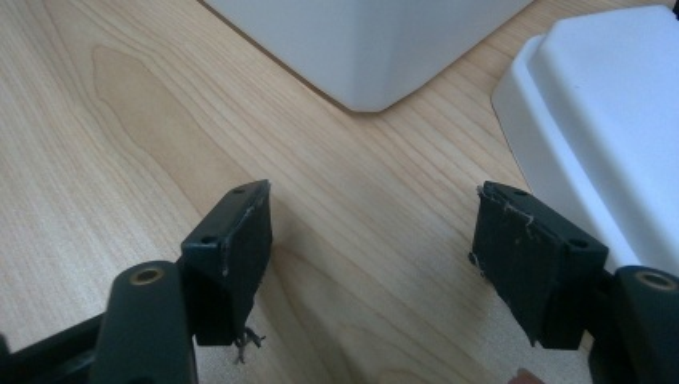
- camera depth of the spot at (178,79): 14.3 centimeters.
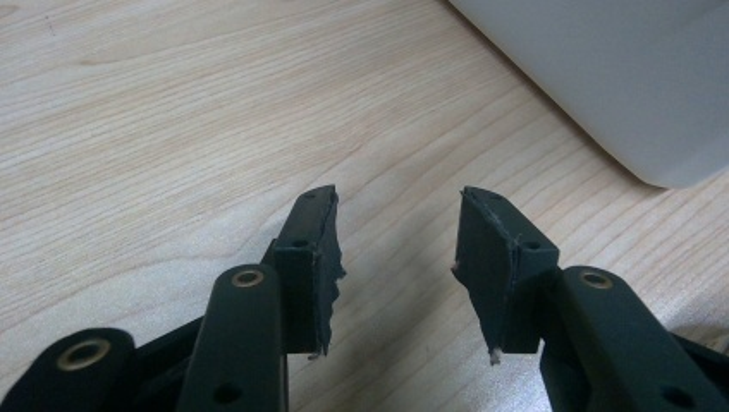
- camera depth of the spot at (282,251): 7.3 centimeters.
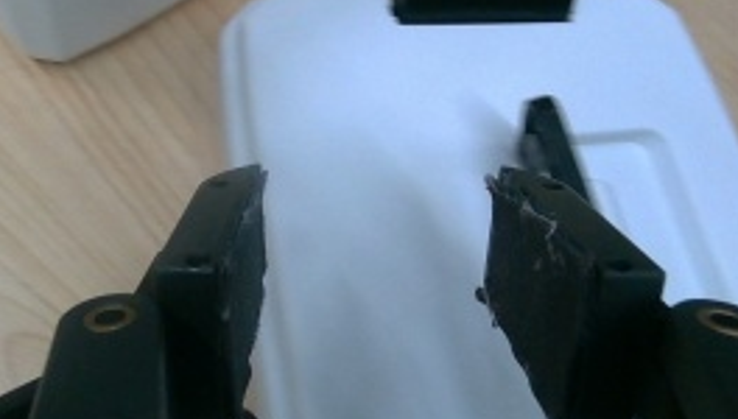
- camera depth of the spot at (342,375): 15.5 centimeters.
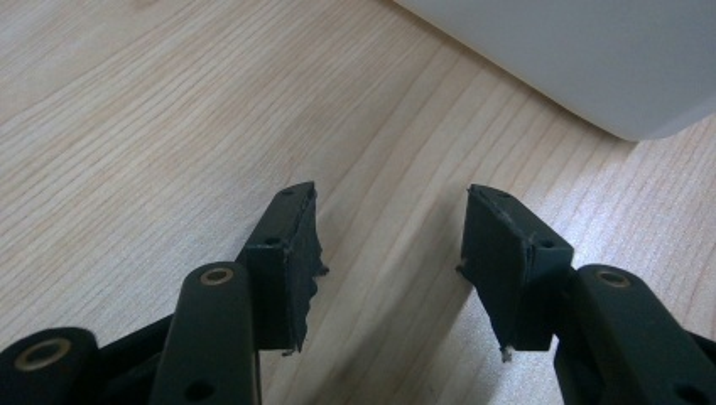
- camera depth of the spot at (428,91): 12.8 centimeters.
